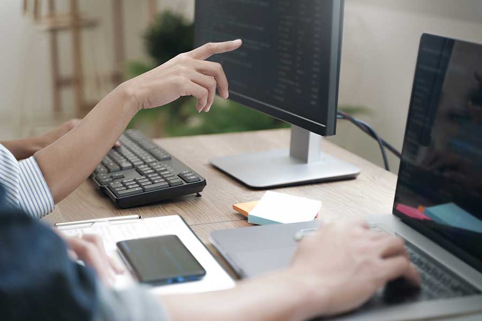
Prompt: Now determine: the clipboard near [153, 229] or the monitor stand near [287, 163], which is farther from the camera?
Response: I think the monitor stand.

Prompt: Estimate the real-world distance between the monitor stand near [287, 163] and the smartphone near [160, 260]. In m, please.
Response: Roughly 0.489 meters.

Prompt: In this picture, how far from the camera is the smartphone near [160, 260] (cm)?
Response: I'd estimate 108.6 centimeters.

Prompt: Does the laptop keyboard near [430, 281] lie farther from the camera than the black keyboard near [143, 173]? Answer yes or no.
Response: No.

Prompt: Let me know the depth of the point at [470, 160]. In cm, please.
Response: 106.9 centimeters, roughly.

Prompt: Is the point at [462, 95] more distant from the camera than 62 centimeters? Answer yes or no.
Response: Yes.

